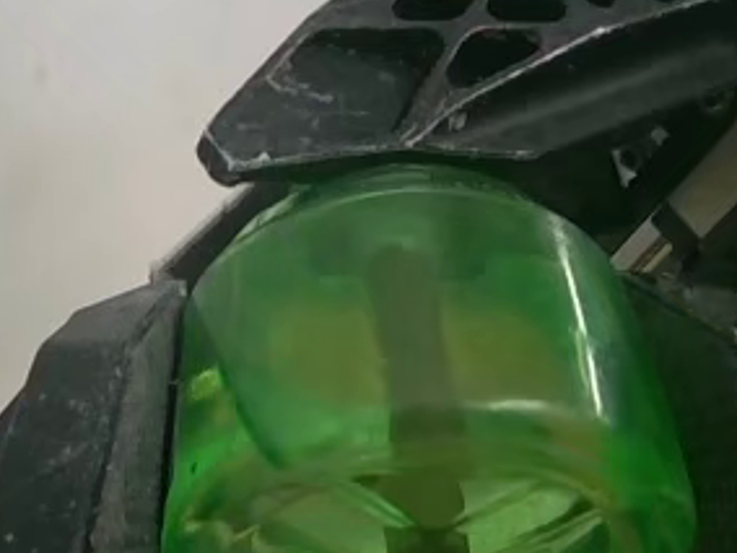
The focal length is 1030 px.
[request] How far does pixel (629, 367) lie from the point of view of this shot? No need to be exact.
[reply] About 8 cm.
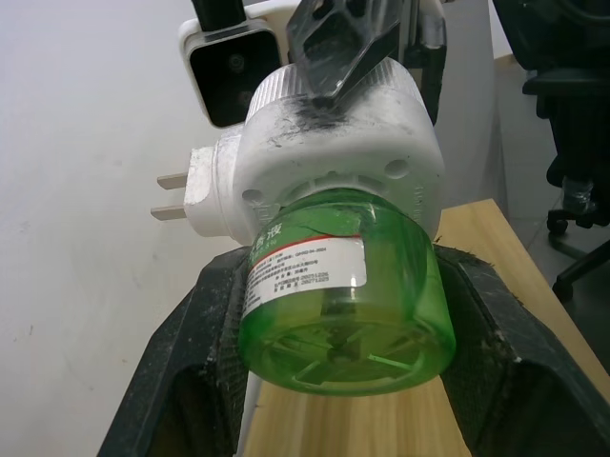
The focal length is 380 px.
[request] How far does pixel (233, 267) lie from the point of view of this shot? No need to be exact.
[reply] About 8 cm.
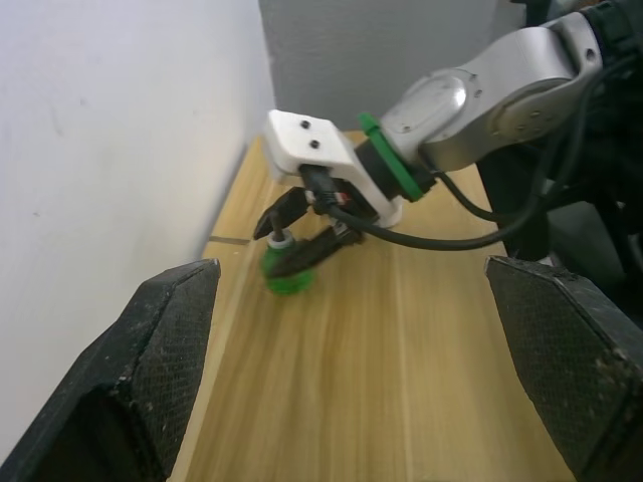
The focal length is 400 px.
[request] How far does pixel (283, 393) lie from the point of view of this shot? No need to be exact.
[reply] About 27 cm.
